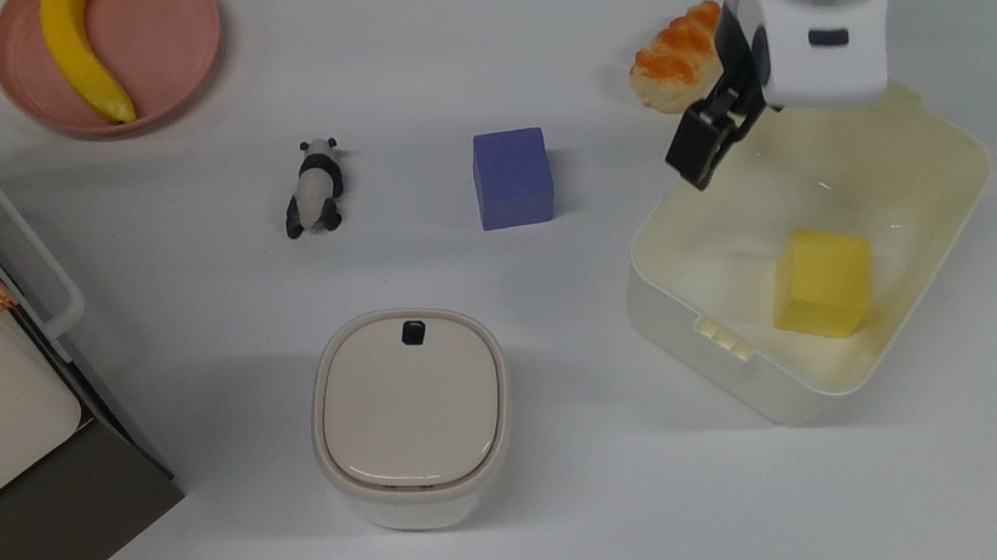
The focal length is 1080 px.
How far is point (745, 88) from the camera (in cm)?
66.9
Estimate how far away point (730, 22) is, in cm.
64.3
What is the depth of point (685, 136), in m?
0.690
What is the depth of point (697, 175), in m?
0.710
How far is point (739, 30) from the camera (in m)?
0.635
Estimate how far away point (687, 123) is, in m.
0.681
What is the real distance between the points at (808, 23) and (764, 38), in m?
0.025
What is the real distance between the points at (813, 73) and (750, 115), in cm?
12.6
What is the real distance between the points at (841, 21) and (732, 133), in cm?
14.2
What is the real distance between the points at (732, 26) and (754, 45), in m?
0.047
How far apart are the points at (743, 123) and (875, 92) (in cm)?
13.3
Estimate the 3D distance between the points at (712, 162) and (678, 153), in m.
0.025
